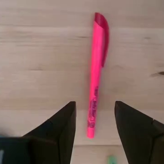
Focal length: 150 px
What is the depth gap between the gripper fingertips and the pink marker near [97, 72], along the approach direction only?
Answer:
5.7 cm.
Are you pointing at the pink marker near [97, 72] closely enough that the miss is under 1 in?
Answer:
Yes.
